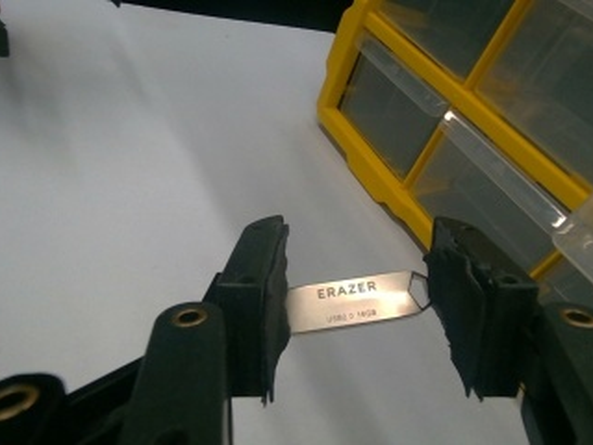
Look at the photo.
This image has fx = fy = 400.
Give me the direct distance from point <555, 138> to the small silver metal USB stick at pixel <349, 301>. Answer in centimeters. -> Somewhere around 21.5 cm.
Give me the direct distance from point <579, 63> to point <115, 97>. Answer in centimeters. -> Somewhere around 33.8 cm.
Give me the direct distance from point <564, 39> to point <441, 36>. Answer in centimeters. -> Somewhere around 8.8 cm.
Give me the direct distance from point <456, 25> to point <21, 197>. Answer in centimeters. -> Somewhere around 30.5 cm.
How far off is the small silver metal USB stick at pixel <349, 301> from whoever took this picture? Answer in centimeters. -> Looks like 8.5 cm.
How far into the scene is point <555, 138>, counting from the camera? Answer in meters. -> It's about 0.230 m away.
